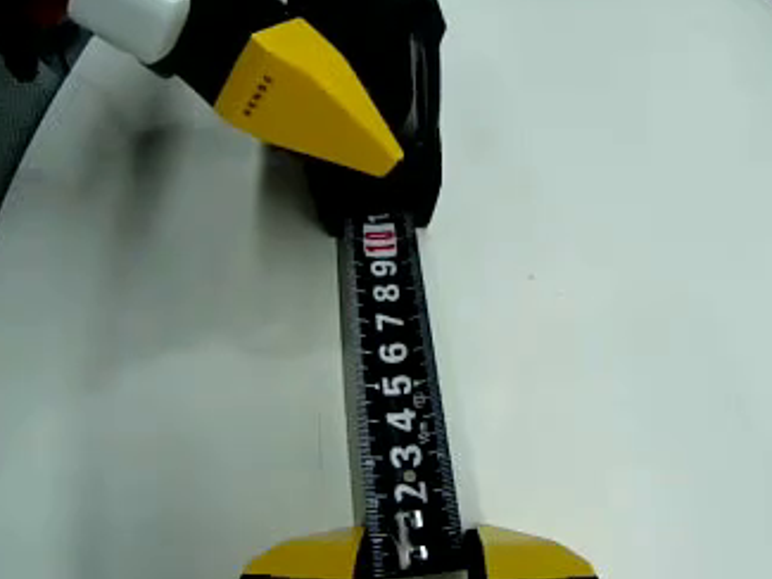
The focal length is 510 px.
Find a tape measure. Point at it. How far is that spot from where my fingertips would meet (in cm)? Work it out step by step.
Where the fingertips would meet: pixel (419, 523), depth ~ 12.5 cm
Tape measure: pixel (409, 499), depth ~ 11.9 cm
Forward = object depth - fingertip depth = 11.9 - 12.5 = -0.6 cm
Right of the fingertips ~ -0.3 cm
Down from the fingertips ~ -1.0 cm
Straight-line distance = sqrt(forward**2 + right**2 + down**2) = sqrt((-0.6)**2 + (-0.3)**2 + (-1.0)**2) = 1.2 cm
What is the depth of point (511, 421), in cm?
14.1
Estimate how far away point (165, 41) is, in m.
0.10
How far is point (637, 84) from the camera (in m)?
0.22
